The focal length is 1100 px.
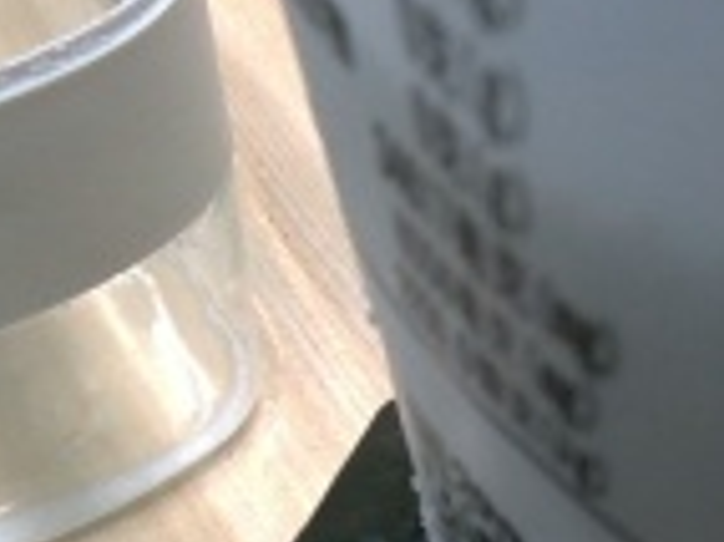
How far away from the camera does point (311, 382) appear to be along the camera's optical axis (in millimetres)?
220

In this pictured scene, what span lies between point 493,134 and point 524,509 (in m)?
0.02

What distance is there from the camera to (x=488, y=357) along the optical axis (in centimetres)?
5.4

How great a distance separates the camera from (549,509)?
0.184 ft

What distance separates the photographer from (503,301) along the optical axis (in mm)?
51

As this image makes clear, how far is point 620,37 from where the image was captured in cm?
4.0

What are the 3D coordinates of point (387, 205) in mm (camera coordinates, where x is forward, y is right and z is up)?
(55, 2, 3)

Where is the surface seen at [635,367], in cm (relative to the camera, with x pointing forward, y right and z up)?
(4.7, 1.2, -0.4)

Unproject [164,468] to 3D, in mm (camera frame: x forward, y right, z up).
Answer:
(206, -33, -35)

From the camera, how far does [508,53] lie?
0.143 ft

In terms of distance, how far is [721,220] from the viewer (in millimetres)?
41

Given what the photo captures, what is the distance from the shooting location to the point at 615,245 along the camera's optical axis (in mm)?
44

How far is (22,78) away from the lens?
0.401 feet
